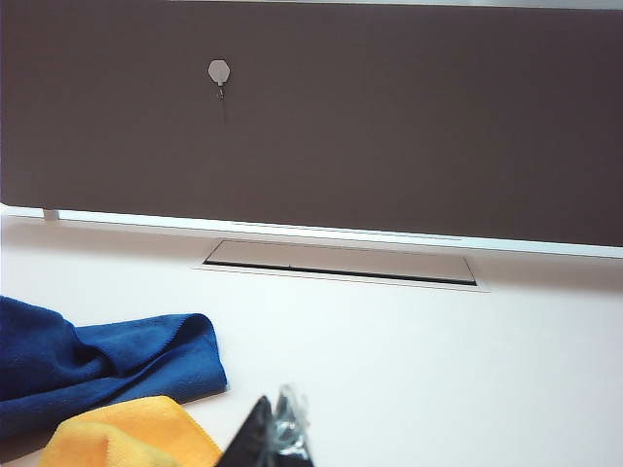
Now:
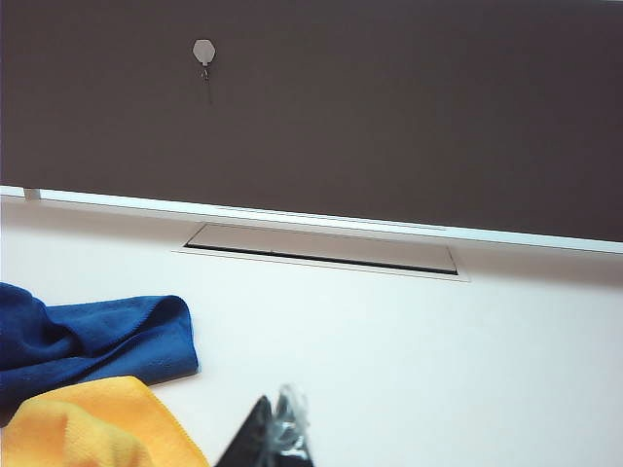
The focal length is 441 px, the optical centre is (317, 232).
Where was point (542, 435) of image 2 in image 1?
[573, 446]
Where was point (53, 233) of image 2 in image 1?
[74, 254]
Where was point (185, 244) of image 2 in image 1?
[204, 261]
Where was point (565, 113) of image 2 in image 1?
[577, 121]
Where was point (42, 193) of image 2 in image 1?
[61, 213]
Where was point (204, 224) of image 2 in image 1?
[221, 240]
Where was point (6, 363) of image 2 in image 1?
[41, 386]
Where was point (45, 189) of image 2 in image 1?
[64, 209]
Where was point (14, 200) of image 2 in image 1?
[33, 221]
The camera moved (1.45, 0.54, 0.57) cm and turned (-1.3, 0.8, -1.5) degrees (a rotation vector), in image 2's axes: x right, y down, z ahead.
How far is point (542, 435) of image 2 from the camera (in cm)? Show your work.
Match in image 1: (573, 446)
Lens distortion: small
With the camera's turn undone = (573, 446) rotated by (1.3, -0.8, 1.5) degrees = (557, 439)
Parallax in x = 557 - 542 = 15 px
Pixels from centre = 557 - 317 = 240 px
Depth = (focal length * move right - pixels from centre * move ahead) / parallax = (441 * 1.45 - 240 * 0.57) / 15 = (639.45 - 136.8) / 15 = 502.65 / 15 = 33.5 cm
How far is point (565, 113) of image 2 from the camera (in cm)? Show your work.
Match in image 1: (577, 121)
Lens distortion: small
With the camera's turn undone = (577, 121) rotated by (1.3, -0.8, 1.5) degrees = (573, 118)
Parallax in x = 573 - 565 = 8 px, too small to triangulate
Depth ≈ 60.8 cm
